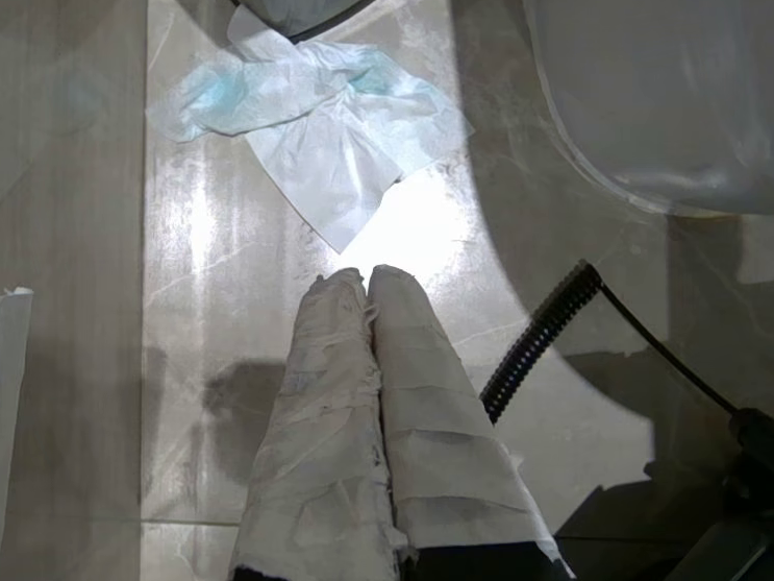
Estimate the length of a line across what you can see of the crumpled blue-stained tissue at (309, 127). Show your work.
Real span ≈ 14.4 cm
Opposite edges: (273, 181), (366, 45)
Span in the image = √((366 - 273)² + (181 - 45)²) = 165 px
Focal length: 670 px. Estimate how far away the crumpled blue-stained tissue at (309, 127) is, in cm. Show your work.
Distance = focal length × real span / span in the image = 670 × 14.4 / 165 = 58.5 cm
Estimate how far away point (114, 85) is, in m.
0.523
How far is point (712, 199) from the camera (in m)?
0.508
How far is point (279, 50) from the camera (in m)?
0.583
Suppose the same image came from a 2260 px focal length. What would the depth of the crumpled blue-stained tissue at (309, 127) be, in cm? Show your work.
Distance = focal length × real span / span in the image = 2260 × 14.4 / 165 = 197.2 cm
